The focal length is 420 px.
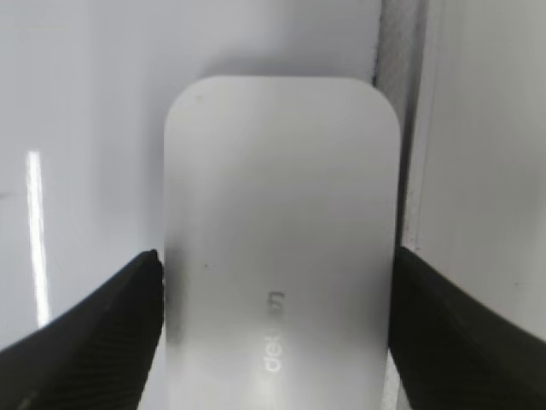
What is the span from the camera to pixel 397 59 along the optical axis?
13.3 cm

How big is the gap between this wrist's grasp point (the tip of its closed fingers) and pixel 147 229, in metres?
0.05

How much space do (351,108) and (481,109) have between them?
59mm

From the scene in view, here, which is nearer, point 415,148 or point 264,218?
point 264,218

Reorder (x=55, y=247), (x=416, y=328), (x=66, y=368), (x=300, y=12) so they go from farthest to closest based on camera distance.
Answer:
(x=55, y=247) > (x=300, y=12) > (x=416, y=328) > (x=66, y=368)

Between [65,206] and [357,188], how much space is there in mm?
105

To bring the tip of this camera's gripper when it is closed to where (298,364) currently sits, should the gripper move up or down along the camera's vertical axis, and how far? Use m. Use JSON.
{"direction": "down", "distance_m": 0.022}

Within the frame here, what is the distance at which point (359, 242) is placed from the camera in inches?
4.29

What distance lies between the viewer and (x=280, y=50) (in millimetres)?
134

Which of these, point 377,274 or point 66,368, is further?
point 377,274

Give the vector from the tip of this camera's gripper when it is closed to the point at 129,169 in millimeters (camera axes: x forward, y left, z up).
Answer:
(24, 49, 32)

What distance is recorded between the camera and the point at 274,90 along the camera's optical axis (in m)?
0.11

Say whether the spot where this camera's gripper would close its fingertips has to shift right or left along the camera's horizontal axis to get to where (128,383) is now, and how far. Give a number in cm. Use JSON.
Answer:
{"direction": "left", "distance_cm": 3.2}

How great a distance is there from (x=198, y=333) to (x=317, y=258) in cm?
3.8

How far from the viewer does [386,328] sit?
11.2 cm

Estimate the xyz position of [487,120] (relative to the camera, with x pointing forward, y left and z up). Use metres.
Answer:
(0.140, -0.070, 0.023)

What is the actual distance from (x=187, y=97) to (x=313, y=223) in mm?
46

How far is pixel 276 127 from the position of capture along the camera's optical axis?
0.11 m

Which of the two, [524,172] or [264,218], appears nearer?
[264,218]

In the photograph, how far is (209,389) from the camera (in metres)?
0.12

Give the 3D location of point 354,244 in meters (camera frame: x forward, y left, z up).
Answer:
(0.109, -0.021, -0.014)

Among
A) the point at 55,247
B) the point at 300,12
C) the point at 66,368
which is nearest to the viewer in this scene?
the point at 66,368

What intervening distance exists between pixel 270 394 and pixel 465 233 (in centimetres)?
8.5

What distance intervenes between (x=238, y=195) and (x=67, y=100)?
77mm

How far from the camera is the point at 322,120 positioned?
10.6 centimetres

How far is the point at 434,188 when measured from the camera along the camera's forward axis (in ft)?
0.48

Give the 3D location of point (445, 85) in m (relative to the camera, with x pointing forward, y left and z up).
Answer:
(0.139, -0.056, 0.034)
